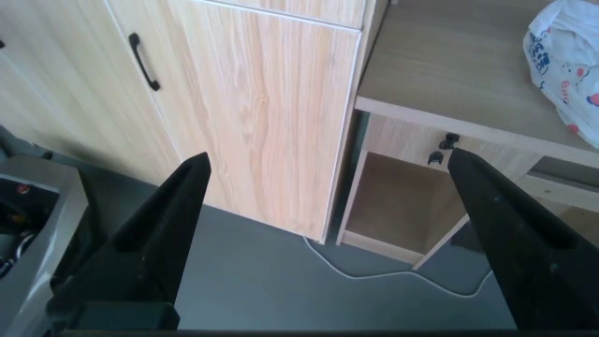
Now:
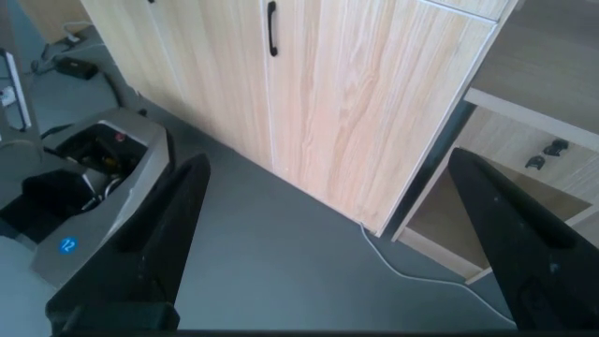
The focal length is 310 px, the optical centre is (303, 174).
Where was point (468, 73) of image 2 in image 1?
[351, 83]
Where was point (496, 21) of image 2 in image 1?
[359, 29]
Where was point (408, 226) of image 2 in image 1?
[347, 229]
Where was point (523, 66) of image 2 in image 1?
[407, 64]
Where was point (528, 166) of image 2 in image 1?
[430, 162]
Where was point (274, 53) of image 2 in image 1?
[156, 87]
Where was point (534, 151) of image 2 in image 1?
[432, 147]
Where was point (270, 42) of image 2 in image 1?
[147, 77]
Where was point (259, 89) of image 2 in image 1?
[156, 124]
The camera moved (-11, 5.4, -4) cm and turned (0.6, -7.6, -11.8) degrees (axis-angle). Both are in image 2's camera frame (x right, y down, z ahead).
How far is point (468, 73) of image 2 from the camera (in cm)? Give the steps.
Match in image 1: (351, 83)
Lens distortion: small
With the camera's turn undone = (351, 83) rotated by (-0.6, 7.6, 11.8) degrees = (412, 100)
Parallax in x = 412 - 468 = -56 px
Pixels from centre = 412 - 303 = 109 px
Depth = (focal length * move right - pixels from centre * move ahead) / parallax = (310 * (-11) - 109 * (-4)) / (-56) = (-3410 - (-436)) / (-56) = -2974 / (-56) = 53.1 cm
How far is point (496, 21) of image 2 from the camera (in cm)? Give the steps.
Match in image 1: (359, 29)
Lens distortion: small
With the camera's turn undone = (359, 29) rotated by (-0.6, 7.6, 11.8) degrees = (432, 47)
Parallax in x = 432 - 496 = -64 px
Pixels from centre = 432 - 303 = 129 px
Depth = (focal length * move right - pixels from centre * move ahead) / parallax = (310 * (-11) - 129 * (-4)) / (-64) = (-3410 - (-516)) / (-64) = -2894 / (-64) = 45.2 cm
